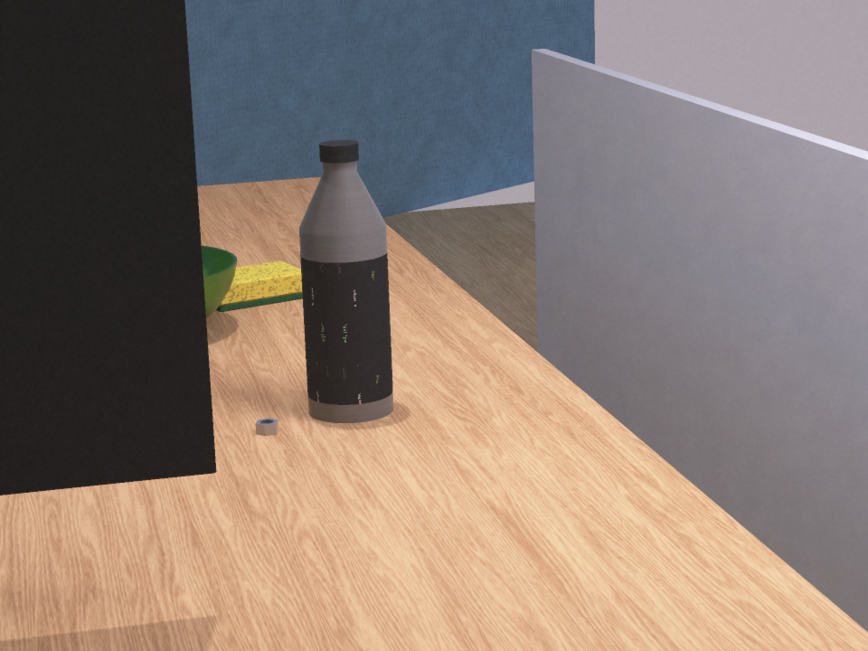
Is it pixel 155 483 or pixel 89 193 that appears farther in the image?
pixel 155 483

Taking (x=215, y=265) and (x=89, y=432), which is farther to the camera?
(x=215, y=265)

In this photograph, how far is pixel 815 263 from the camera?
68.41 inches

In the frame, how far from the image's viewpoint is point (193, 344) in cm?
106.8

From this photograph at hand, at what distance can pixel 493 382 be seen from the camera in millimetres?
1530

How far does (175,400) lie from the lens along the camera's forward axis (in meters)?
1.074

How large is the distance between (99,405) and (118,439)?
24 mm

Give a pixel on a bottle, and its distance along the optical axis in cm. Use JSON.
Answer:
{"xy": [345, 295], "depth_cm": 141.0}

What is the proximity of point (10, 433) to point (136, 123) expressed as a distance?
0.632 ft

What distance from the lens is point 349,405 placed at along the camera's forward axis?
1.433 metres

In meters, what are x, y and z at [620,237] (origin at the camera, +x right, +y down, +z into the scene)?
(0.230, -0.108, 2.270)

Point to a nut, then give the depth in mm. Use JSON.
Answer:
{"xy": [267, 427], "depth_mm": 1411}

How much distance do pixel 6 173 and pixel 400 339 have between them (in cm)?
69.2

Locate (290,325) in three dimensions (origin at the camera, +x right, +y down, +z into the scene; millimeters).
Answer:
(-135, 0, 1736)

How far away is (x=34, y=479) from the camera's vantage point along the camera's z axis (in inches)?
41.98

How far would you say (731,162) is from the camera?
191.1cm

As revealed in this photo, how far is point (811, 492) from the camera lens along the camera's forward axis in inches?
70.61

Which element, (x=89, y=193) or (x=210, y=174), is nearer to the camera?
(x=89, y=193)

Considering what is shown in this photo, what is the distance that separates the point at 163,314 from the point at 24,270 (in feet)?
0.268
